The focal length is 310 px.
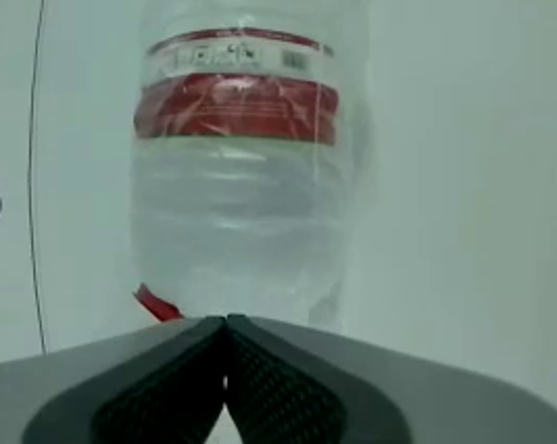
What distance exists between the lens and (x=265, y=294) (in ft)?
0.904

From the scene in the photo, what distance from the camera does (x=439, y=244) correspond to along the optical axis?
1.598ft

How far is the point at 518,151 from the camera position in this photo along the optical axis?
45.6 cm

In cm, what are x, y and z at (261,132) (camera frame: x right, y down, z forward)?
(-1.3, -7.5, 25.7)

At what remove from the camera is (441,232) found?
48.5 centimetres

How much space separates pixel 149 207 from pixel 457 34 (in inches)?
21.66

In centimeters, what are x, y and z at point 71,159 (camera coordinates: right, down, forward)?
(-42.5, -11.7, 55.7)

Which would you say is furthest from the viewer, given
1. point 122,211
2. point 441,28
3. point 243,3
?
point 122,211

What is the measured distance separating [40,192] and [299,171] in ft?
2.024

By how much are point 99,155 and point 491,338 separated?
772 millimetres

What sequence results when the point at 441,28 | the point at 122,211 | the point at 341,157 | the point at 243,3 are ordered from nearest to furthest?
the point at 243,3
the point at 341,157
the point at 441,28
the point at 122,211

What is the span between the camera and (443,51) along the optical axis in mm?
457

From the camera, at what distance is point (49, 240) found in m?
0.581

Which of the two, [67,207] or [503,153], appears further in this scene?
[67,207]

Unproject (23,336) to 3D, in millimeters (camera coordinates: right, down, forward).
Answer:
(-592, 308, 616)

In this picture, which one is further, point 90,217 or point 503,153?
point 90,217

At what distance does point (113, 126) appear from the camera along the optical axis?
1.766ft

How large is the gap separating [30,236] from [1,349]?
354 millimetres

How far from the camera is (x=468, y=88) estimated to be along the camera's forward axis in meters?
0.458

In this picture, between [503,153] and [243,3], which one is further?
[503,153]

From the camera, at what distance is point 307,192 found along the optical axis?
0.277 meters

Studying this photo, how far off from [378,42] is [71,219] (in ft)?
2.213

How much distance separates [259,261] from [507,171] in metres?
0.442
